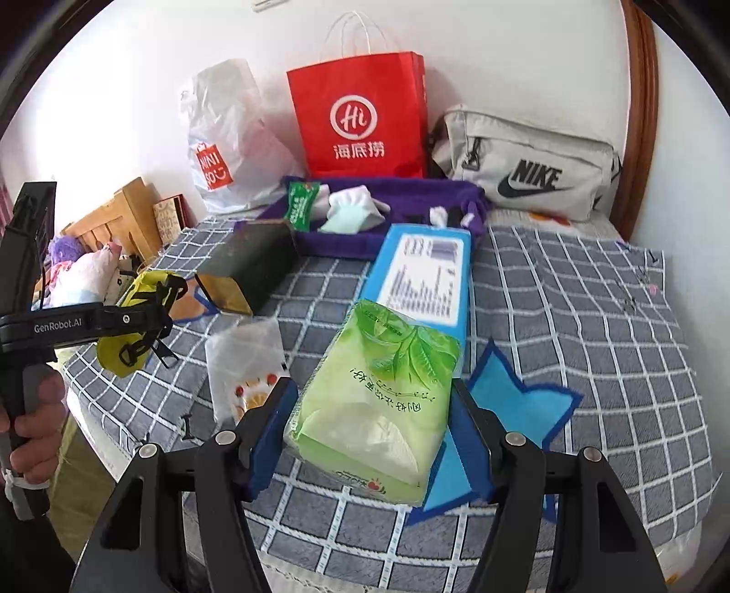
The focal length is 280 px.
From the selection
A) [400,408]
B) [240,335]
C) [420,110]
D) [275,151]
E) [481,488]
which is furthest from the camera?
[275,151]

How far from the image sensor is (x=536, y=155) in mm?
356

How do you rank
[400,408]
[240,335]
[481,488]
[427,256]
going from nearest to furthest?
[481,488] → [400,408] → [427,256] → [240,335]

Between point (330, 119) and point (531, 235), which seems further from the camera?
point (330, 119)

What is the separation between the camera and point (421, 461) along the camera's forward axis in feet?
0.283

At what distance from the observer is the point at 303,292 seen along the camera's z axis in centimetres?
33.0

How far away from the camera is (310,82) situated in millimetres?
367

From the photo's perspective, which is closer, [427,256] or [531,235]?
[427,256]

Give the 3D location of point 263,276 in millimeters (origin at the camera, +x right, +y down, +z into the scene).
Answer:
(-126, -40, 311)

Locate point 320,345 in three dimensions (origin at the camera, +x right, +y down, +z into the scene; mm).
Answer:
(-49, 35, 270)

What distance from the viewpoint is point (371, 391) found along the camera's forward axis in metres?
0.097

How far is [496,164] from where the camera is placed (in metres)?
0.391

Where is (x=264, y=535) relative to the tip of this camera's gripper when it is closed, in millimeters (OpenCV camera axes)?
(-79, 128, 17)

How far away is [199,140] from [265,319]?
41.0 cm

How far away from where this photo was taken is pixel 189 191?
72.0 cm

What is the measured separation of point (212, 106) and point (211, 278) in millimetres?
351

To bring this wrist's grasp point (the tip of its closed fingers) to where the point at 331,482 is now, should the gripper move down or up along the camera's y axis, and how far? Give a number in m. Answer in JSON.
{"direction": "down", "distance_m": 0.091}

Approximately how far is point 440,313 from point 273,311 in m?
0.195

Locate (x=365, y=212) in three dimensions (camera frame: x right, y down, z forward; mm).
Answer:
(-8, -138, 380)

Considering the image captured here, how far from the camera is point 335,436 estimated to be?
0.277 ft

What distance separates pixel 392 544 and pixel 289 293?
11.17 inches

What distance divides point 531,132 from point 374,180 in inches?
11.87

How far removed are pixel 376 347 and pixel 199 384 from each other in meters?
0.234

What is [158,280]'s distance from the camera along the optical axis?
0.198 metres

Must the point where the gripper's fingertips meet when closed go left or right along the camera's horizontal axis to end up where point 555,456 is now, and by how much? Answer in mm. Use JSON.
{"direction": "right", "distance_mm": 57}

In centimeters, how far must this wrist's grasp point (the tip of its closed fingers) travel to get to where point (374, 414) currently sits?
3.7
